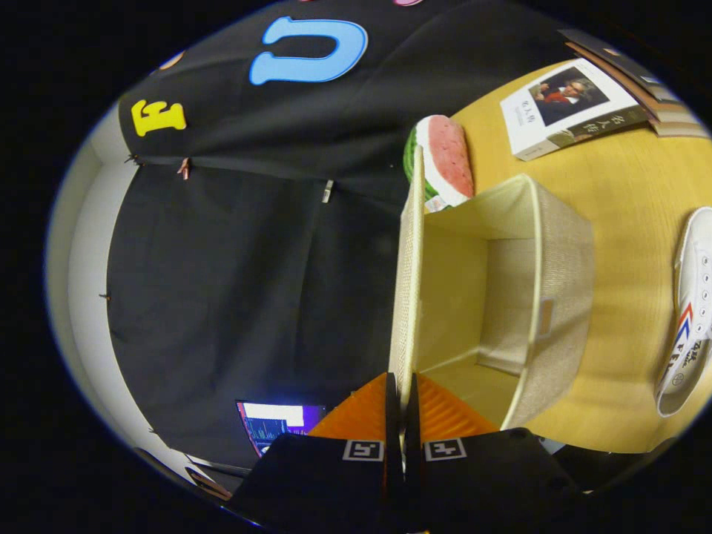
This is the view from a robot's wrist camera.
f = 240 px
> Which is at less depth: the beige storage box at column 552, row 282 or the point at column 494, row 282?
beige storage box at column 552, row 282
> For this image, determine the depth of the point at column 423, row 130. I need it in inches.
17.4
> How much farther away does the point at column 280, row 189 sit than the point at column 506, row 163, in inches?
25.3
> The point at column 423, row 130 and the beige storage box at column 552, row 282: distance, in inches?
18.3
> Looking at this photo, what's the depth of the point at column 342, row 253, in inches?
41.5
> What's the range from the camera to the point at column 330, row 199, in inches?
42.0
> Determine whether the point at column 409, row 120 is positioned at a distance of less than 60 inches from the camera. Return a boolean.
true
